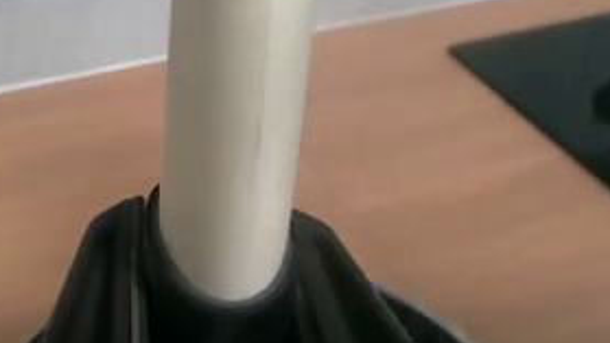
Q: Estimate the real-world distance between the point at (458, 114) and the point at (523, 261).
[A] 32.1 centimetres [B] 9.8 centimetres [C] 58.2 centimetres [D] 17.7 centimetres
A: D
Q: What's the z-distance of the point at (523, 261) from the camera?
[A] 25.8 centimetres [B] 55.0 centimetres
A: B
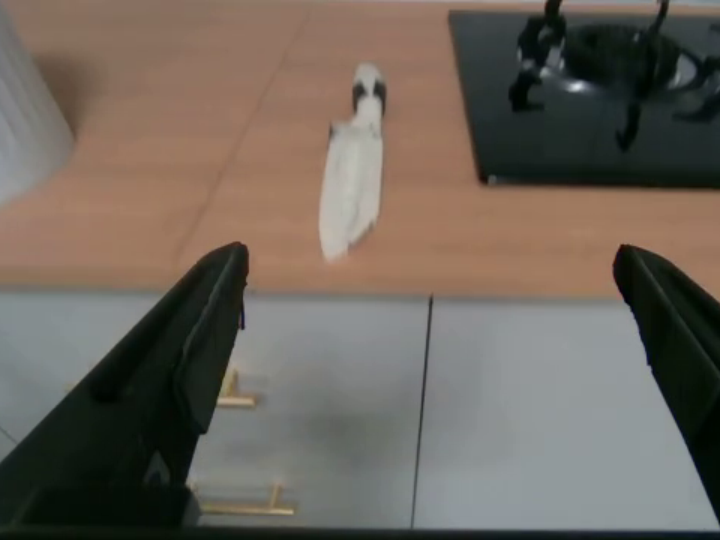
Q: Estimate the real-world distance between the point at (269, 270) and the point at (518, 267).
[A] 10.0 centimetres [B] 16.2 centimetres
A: B
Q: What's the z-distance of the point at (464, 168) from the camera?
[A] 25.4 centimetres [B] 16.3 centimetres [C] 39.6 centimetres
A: C
